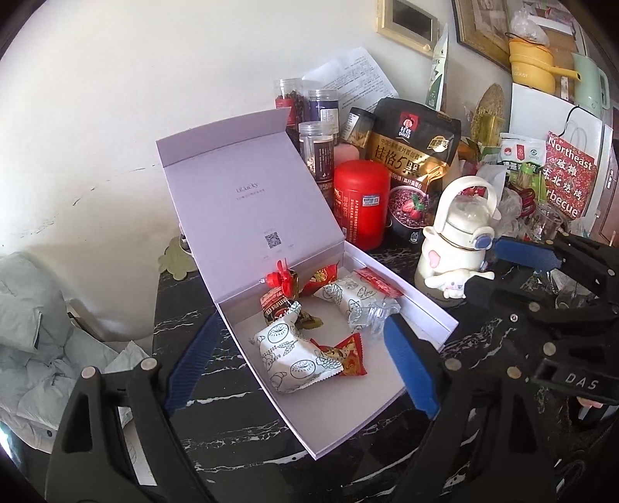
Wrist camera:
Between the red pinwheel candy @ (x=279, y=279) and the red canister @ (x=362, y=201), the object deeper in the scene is the red canister.
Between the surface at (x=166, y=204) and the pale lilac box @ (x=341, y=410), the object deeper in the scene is the surface at (x=166, y=204).
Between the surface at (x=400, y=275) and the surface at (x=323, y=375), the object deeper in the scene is the surface at (x=400, y=275).
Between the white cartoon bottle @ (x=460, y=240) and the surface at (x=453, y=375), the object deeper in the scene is the white cartoon bottle @ (x=460, y=240).
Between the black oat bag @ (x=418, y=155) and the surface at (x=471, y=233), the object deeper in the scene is the black oat bag @ (x=418, y=155).
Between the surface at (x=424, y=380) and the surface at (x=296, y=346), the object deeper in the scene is the surface at (x=296, y=346).
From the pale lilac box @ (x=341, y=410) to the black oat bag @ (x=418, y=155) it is forty-one centimetres.
